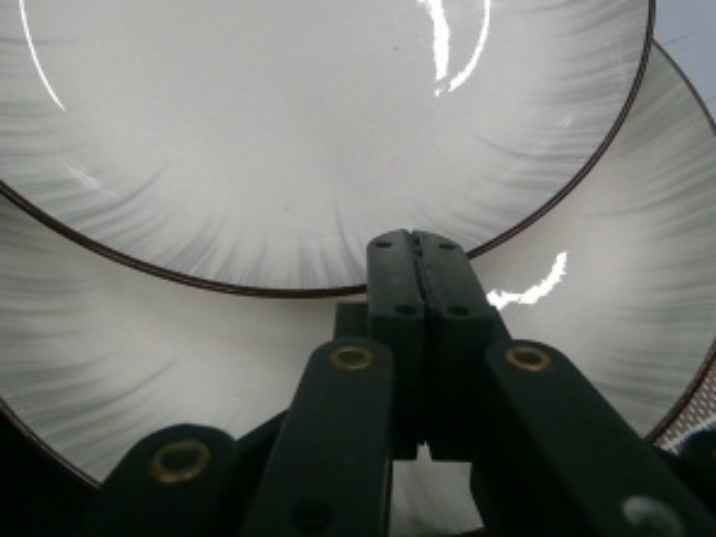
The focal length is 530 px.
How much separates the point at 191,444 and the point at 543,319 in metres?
0.10

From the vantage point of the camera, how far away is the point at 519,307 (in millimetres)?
142

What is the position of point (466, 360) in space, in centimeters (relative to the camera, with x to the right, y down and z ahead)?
(1.6, 1.3, 7.7)

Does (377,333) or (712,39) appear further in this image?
(712,39)

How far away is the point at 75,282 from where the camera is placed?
0.14m

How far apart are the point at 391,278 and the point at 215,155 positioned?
10.3 cm

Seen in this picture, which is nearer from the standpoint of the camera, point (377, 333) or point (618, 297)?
point (377, 333)

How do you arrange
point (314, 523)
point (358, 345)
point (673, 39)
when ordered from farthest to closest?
point (673, 39) > point (358, 345) > point (314, 523)

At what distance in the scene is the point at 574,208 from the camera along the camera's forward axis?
14.2 centimetres

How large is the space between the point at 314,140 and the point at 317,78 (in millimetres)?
28

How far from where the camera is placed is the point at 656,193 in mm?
132

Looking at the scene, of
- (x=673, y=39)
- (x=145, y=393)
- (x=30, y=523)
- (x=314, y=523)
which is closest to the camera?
(x=314, y=523)

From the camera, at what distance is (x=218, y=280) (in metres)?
0.14

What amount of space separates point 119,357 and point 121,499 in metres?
0.08

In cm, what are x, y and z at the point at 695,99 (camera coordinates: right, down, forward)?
(8.6, -4.3, 13.1)

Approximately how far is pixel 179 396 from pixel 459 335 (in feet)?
0.26

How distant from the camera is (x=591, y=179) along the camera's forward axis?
141mm

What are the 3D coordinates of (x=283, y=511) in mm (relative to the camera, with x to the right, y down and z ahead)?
(-7, 22, 48)

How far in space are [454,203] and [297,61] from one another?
0.08 metres

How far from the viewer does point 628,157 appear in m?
0.14

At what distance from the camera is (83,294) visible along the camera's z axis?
13.4cm

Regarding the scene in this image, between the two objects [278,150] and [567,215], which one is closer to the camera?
[567,215]

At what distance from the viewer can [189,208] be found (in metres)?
0.16
